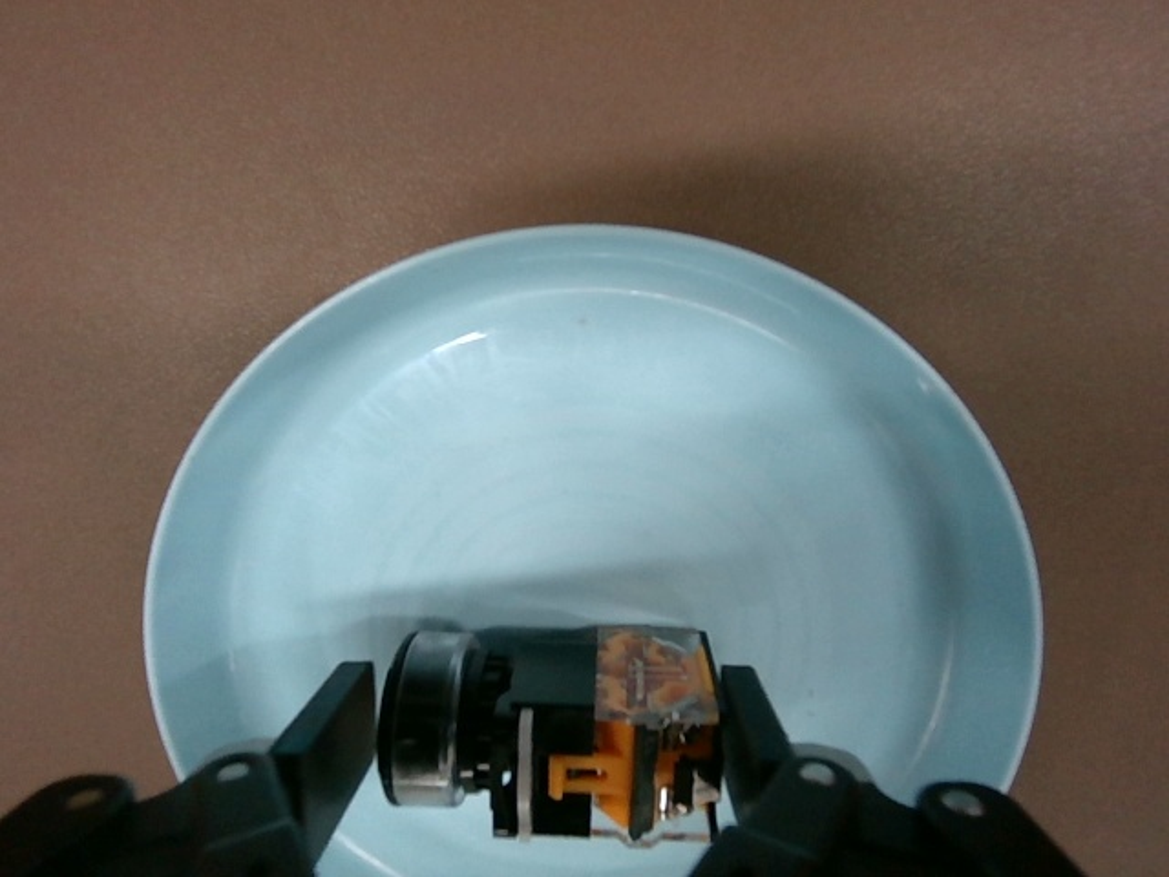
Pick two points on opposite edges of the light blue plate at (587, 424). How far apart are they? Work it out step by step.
True span ≈ 16.7 cm
Edges: (171, 492), (1023, 522)
Span in pixels = sqrt((1023 - 171)^2 + (522 - 492)^2) = 853 px
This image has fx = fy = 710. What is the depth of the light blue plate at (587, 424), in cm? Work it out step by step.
Distance = focal length * true span / span in pixels = 710 * 16.7 / 853 = 13.9 cm
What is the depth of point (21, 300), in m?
0.15
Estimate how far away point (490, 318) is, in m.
0.14
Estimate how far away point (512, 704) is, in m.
0.13
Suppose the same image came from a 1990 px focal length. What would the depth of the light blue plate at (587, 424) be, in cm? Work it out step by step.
Distance = focal length * true span / span in pixels = 1990 * 16.7 / 853 = 39.0 cm
